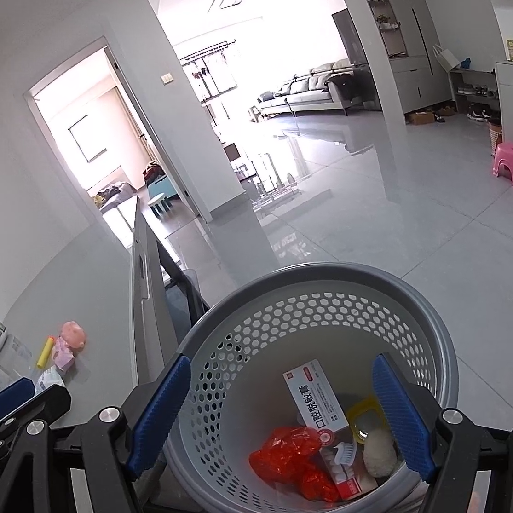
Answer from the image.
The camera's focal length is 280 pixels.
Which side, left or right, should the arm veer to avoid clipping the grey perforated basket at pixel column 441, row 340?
left

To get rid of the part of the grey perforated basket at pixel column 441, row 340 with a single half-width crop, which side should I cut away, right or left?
right

